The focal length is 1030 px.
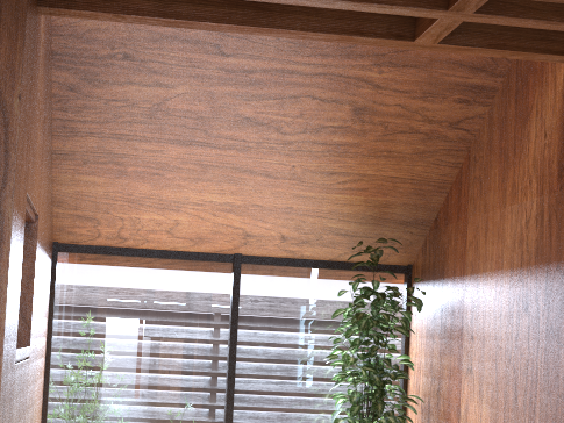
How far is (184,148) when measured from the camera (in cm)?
591

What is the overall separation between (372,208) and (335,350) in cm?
93

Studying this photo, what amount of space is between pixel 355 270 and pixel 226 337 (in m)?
0.97

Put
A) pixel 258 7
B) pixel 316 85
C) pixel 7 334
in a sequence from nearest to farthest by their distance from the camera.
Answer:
pixel 7 334, pixel 258 7, pixel 316 85

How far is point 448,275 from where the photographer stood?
6.22 metres

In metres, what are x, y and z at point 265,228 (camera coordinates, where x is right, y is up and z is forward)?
(-0.10, -0.11, 6.55)

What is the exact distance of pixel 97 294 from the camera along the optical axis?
21.6 ft

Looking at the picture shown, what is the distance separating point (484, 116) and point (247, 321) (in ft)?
6.74

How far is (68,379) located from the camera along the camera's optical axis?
6498 mm

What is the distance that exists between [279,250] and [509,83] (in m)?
1.96

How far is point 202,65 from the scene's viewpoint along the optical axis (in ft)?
17.7

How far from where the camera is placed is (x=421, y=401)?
21.4 ft

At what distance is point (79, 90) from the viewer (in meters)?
5.50

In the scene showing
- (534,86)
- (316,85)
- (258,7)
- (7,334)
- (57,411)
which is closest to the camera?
(7,334)

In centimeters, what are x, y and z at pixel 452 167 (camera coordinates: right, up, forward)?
(101, 25, 617)

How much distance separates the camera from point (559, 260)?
474cm

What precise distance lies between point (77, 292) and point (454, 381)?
7.99ft

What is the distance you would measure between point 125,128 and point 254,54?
2.95 feet

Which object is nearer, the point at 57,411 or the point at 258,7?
the point at 258,7

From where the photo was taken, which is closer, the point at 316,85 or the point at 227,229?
the point at 316,85

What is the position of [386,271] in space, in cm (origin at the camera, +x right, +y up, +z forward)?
(65, -37, 645)

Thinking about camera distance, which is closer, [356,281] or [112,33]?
[112,33]

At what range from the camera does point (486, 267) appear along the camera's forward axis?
5.62m
